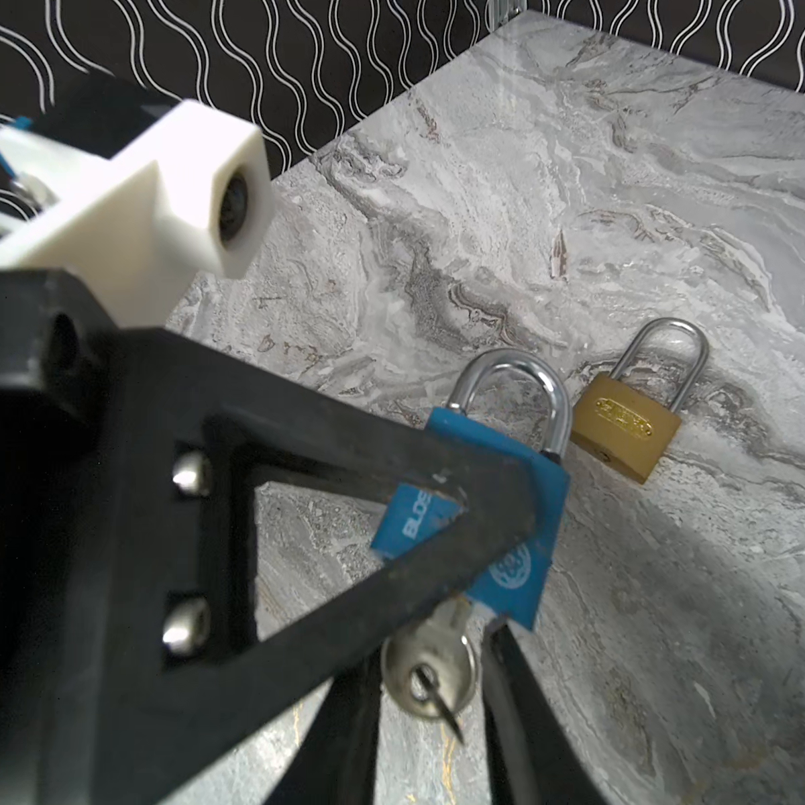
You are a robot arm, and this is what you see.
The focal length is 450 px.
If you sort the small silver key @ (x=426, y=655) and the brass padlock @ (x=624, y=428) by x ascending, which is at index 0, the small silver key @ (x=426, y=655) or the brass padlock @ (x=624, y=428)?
the small silver key
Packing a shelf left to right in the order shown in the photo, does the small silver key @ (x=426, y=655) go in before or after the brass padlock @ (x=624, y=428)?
before
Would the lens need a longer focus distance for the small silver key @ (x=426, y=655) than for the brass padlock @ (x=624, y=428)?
no
